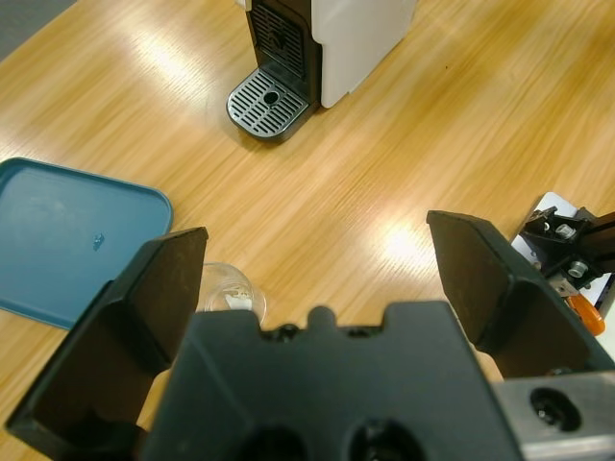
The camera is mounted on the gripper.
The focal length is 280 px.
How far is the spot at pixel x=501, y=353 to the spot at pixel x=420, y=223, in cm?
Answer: 27.2
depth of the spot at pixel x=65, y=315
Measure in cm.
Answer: 30.4
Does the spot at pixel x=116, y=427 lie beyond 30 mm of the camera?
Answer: yes
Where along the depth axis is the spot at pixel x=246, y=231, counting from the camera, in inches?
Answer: 13.1
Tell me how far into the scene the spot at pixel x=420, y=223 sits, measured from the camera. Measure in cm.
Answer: 33.8
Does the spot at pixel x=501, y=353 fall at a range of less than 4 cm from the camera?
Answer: no
